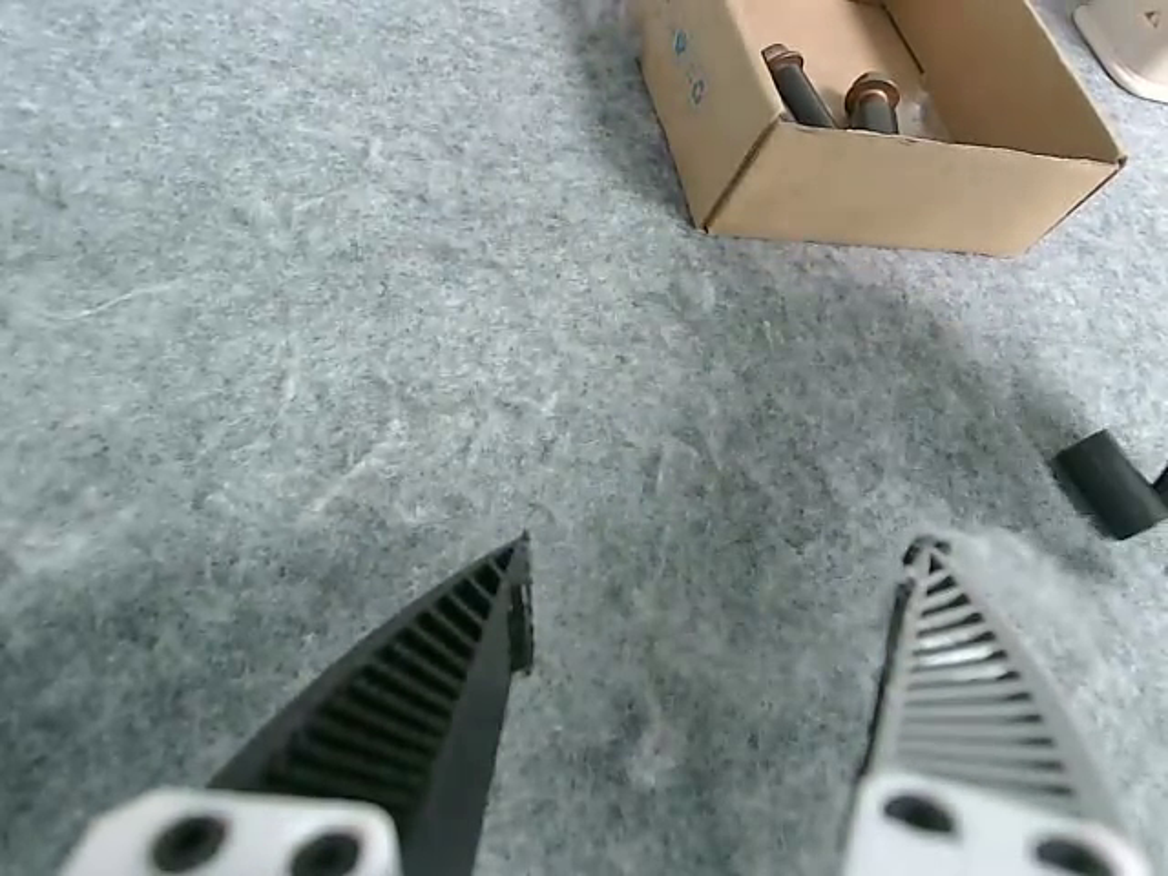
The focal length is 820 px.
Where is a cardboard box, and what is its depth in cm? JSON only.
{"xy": [876, 183], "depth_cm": 26.7}
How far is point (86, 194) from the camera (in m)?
0.206
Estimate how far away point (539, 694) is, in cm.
18.3
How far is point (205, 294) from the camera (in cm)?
20.3
